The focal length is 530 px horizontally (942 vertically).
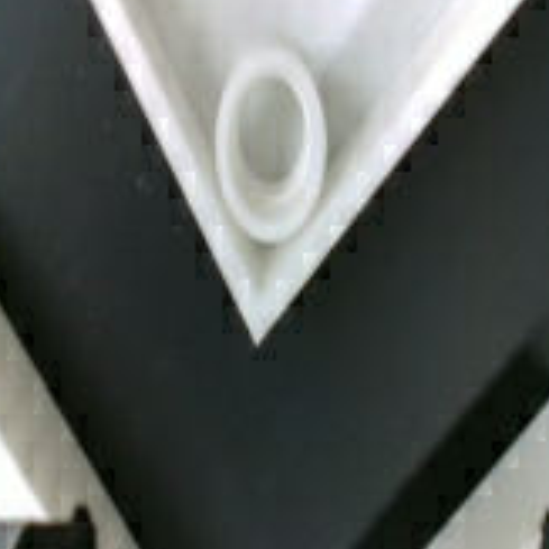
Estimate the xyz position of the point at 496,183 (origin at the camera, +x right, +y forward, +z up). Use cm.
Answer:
(7.8, 18.6, 1.8)

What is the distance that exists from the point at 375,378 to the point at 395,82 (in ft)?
0.20

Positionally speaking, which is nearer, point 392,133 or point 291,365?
point 392,133

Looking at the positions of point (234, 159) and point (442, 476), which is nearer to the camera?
point (234, 159)

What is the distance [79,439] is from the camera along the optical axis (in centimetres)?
19.8

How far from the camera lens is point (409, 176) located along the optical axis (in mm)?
185

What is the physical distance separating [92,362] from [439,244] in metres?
0.13

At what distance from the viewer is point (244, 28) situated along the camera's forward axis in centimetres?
17.2

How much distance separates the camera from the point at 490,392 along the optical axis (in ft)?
0.66

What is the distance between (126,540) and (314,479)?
7.1 cm

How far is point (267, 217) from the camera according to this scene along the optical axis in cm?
15.8

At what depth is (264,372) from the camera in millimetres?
196

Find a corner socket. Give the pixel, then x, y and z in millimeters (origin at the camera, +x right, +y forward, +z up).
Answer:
(271, 139), at (-1, 176, 25)

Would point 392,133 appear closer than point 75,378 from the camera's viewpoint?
Yes

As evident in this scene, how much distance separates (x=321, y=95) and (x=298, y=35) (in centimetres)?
1.4

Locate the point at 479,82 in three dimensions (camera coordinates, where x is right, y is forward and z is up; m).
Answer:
(0.070, 0.180, 0.037)

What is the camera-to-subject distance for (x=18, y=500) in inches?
6.82

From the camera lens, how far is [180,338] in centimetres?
19.3
